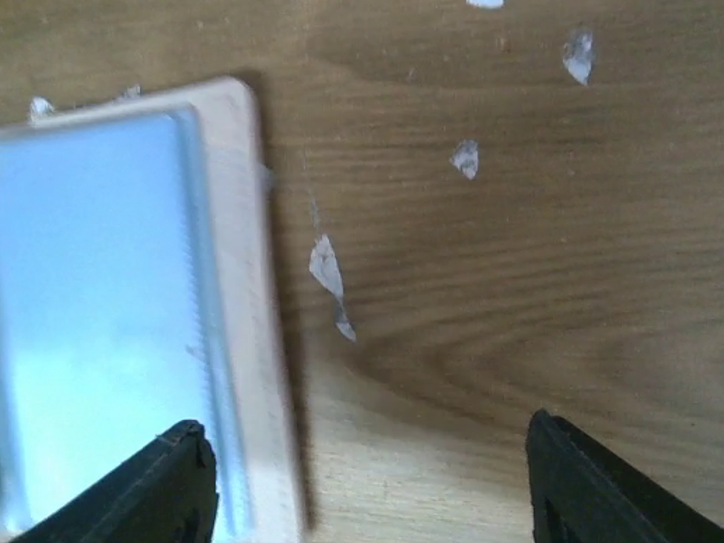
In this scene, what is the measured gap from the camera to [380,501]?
12.0 centimetres

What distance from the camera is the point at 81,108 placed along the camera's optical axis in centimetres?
12.8

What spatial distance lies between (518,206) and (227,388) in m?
0.076

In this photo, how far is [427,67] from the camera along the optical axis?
106 mm

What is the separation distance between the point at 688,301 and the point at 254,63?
9.8cm

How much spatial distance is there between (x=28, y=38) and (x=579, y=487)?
0.150 metres

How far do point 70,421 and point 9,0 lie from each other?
0.103 metres

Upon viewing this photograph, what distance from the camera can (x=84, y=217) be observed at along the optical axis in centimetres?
12.8

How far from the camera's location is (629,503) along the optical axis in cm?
6.4

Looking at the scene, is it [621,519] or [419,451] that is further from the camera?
[419,451]

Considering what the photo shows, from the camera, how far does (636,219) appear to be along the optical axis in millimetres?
99

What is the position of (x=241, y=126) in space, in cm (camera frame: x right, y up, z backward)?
(-2.6, 3.1, -11.8)

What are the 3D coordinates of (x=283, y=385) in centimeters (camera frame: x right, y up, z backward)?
(-1.7, -2.5, -12.3)

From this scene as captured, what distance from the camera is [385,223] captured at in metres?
0.112

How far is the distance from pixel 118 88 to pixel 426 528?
120 mm

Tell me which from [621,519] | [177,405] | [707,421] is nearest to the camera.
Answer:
[621,519]

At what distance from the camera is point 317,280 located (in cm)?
11.8

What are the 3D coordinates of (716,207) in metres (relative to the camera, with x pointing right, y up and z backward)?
(0.063, 0.011, -0.096)

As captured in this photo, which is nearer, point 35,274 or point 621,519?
point 621,519

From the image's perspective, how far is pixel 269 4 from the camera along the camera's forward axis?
113 mm

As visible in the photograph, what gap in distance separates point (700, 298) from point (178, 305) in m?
0.107

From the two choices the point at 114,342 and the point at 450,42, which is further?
the point at 114,342

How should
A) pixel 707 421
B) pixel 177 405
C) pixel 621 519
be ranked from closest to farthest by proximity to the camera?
pixel 621 519 < pixel 707 421 < pixel 177 405
